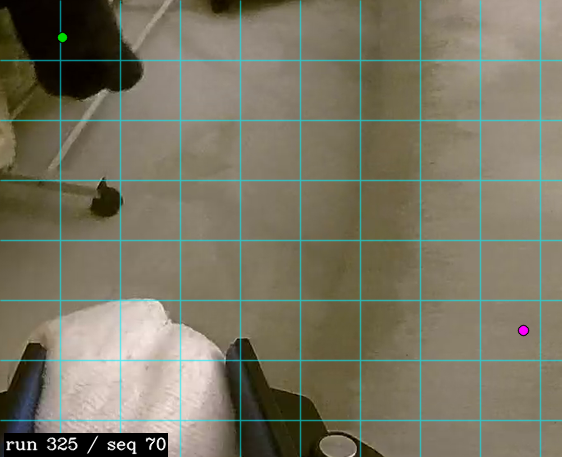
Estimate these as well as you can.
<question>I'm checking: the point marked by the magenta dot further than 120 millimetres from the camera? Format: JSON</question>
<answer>{"answer": true}</answer>
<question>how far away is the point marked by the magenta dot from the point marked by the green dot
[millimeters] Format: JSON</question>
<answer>{"answer_mm": 478}</answer>
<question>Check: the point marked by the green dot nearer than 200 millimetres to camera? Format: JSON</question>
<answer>{"answer": false}</answer>
